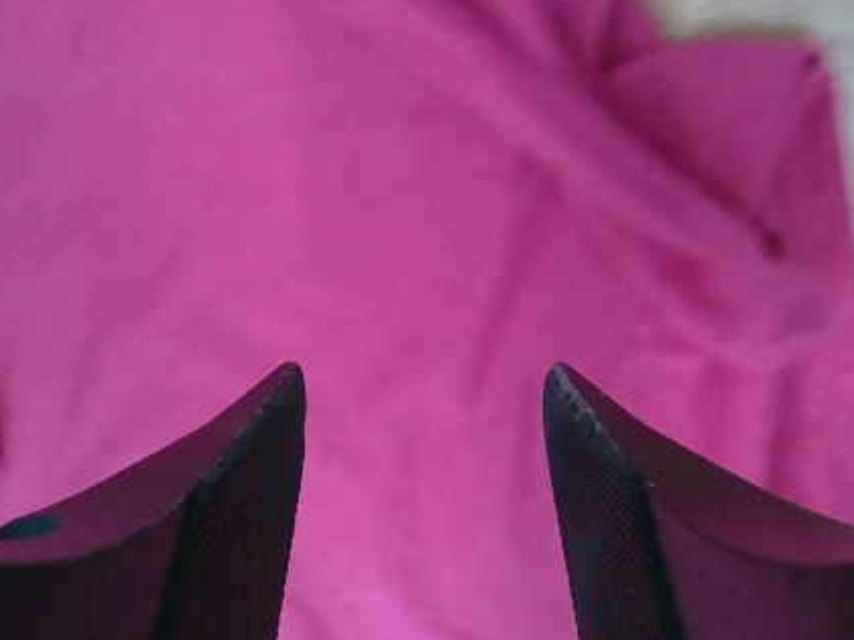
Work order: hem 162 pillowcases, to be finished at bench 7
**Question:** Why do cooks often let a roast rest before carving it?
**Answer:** Resting lets the juices settle back through the meat, so less runs out when it is cut.

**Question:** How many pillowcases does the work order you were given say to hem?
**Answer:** 162 pillowcases

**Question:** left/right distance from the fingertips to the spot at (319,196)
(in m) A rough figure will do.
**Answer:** 0.03 m to the left

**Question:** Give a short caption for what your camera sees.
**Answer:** Gripper over wrinkled pink cloth

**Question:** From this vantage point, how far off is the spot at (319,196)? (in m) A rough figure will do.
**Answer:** Roughly 0.25 m

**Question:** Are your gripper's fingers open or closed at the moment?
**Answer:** Open

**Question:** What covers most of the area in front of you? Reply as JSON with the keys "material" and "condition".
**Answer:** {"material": "fabric", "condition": "creased"}

